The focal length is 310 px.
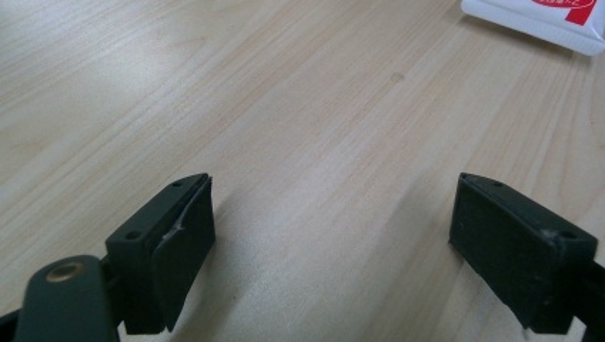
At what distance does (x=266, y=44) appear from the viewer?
0.15m

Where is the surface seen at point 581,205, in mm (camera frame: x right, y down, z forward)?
(102, 13, 112)

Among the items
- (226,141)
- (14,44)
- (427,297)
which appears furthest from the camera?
(14,44)

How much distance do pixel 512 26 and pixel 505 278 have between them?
0.434 ft

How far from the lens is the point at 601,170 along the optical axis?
11.9 cm

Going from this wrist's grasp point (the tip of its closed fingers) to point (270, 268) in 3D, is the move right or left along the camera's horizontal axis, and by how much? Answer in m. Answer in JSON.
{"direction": "left", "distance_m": 0.020}

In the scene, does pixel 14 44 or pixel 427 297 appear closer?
pixel 427 297

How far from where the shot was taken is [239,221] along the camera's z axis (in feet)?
0.36

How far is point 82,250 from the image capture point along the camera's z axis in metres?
0.10

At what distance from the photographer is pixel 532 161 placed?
0.12m

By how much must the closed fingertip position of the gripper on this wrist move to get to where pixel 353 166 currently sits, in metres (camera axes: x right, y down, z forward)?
(0.010, -0.009, 0.006)

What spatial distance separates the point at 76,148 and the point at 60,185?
0.02 metres

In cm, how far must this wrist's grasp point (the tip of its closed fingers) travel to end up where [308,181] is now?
0.8

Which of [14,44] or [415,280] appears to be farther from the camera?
[14,44]

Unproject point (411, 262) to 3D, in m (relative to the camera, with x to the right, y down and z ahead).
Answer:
(0.036, 0.030, 0.102)

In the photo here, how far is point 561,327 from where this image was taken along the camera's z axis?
6.4cm

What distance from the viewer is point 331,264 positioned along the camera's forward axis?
0.335ft

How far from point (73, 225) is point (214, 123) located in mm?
62

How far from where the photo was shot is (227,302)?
0.316 ft

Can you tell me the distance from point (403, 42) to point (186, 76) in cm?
10.5

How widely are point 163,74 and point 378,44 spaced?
0.337 feet

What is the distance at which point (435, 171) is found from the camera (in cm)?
11.8

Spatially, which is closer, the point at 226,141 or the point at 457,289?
the point at 457,289

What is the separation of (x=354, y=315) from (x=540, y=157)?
0.10m

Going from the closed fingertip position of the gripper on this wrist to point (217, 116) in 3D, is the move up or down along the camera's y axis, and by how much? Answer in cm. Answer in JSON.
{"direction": "up", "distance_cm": 3.1}

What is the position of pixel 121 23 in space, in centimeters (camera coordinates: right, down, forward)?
(-9.3, -7.6, 15.8)

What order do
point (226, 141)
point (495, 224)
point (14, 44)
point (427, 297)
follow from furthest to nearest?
point (14, 44) → point (226, 141) → point (427, 297) → point (495, 224)
